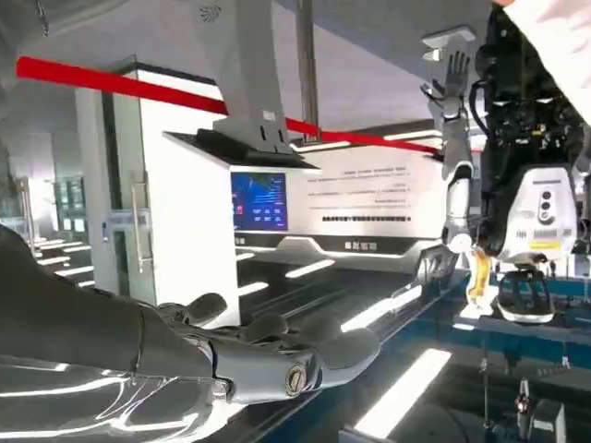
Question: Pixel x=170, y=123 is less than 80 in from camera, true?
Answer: nope

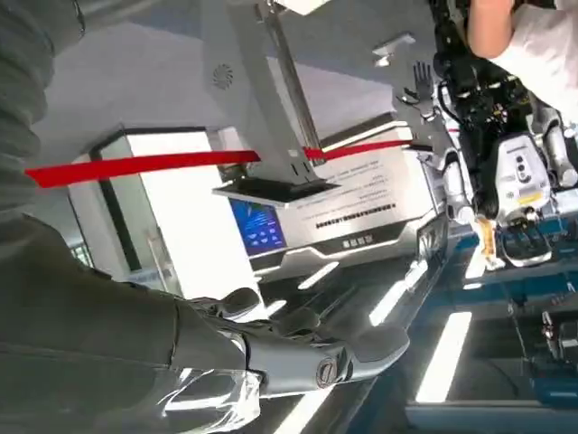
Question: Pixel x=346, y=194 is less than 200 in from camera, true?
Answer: nope

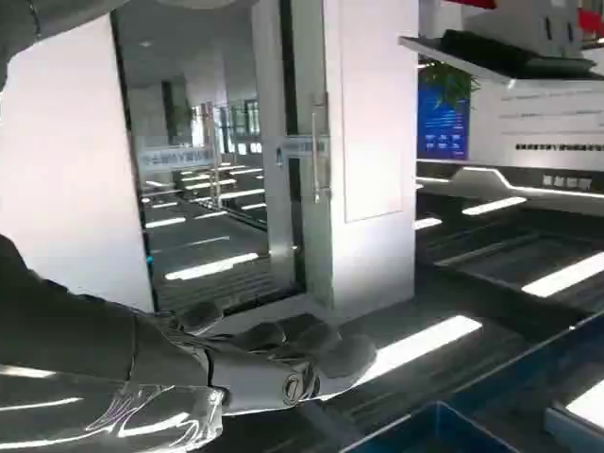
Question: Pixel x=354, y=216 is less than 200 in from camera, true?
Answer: yep

